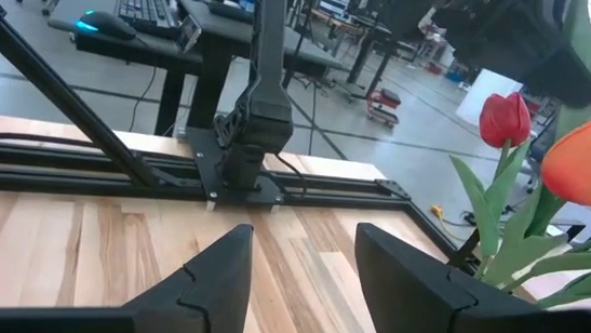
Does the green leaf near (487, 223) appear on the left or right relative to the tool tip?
Looks like right.
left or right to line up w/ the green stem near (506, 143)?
Right.
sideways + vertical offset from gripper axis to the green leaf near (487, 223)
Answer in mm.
You'd move 164 mm right and 79 mm down.
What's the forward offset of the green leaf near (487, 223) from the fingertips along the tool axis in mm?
155 mm from the fingertips.
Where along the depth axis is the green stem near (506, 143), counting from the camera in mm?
Roughly 283 mm from the viewpoint.
